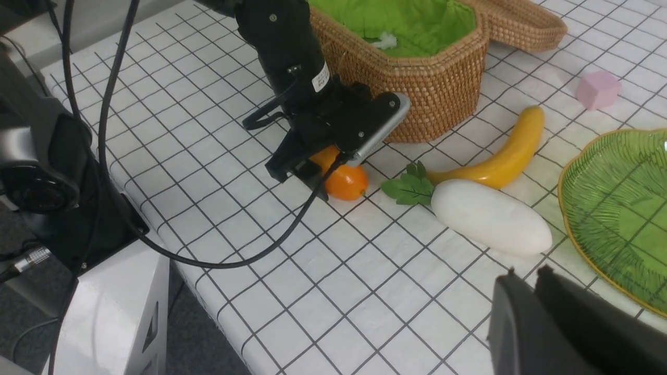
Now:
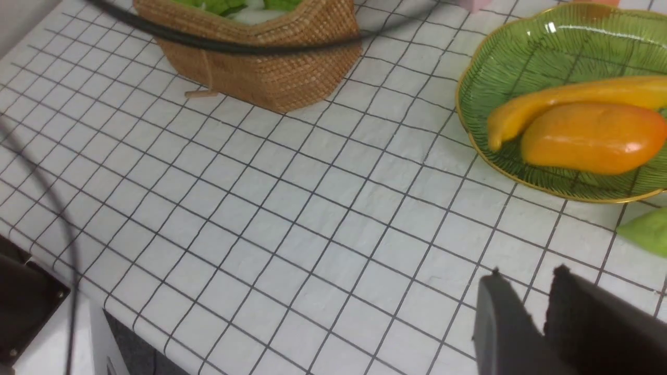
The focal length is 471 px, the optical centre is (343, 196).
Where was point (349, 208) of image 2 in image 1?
[425, 246]
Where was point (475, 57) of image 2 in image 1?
[585, 150]
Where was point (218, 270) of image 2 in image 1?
[288, 258]
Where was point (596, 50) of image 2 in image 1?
out of view
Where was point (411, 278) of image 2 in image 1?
[470, 331]
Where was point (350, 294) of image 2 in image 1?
[406, 324]
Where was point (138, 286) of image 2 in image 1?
[213, 248]
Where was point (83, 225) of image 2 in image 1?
[179, 179]
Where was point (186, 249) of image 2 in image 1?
[266, 231]
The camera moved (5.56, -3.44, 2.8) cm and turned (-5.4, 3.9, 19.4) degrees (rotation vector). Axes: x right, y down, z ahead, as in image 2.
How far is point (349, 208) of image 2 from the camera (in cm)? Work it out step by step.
Match in image 1: (425, 246)
Lens distortion: small
Without the rotation = (425, 246) rotated by (5.4, -3.9, -19.4) degrees = (397, 178)
Parallax in x = 397 - 349 = 48 px
Pixels from centre = 397 - 343 = 54 px
Depth = (focal length × move right - pixels from centre × move ahead) / parallax = (471 × 5.56 - 54 × 2.8) / 48 = (2618.76 - 151.2) / 48 = 2467.56 / 48 = 51.4 cm
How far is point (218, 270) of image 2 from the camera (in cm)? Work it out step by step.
Match in image 1: (288, 258)
Lens distortion: small
Without the rotation = (288, 258) rotated by (5.4, -3.9, -19.4) degrees = (273, 234)
Parallax in x = 273 - 218 = 55 px
Pixels from centre = 273 - 343 = -70 px
Depth = (focal length × move right - pixels from centre × move ahead) / parallax = (471 × 5.56 - (-70) × 2.8) / 55 = (2618.76 - (-196)) / 55 = 2814.76 / 55 = 51.2 cm
